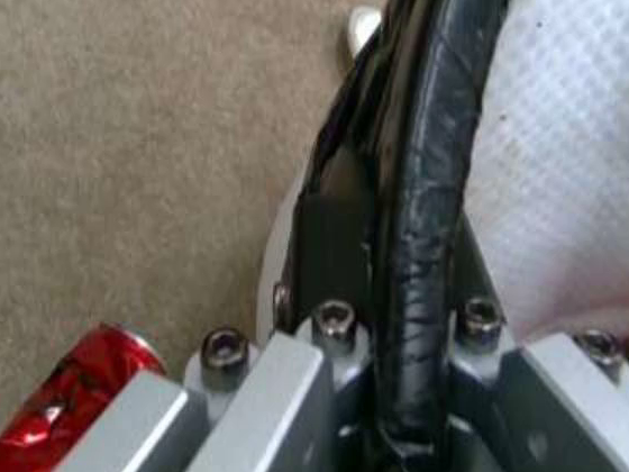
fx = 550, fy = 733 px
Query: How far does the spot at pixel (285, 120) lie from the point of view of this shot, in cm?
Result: Roughly 45.8 centimeters.
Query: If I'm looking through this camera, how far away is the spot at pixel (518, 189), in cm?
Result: It's 12.8 centimeters away.
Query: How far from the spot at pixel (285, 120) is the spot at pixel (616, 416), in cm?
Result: Somewhere around 40.3 centimeters.
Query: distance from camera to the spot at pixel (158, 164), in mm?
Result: Around 390 millimeters.
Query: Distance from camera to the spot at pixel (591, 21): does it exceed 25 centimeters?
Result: No
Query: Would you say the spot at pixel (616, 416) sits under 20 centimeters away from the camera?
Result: Yes
